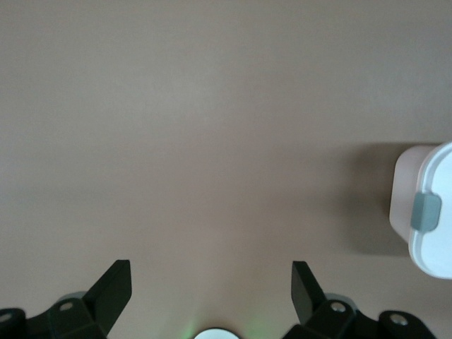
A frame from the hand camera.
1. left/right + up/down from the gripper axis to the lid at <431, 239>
34.4 cm to the right and 7.3 cm down
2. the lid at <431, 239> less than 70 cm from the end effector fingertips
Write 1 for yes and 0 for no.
1
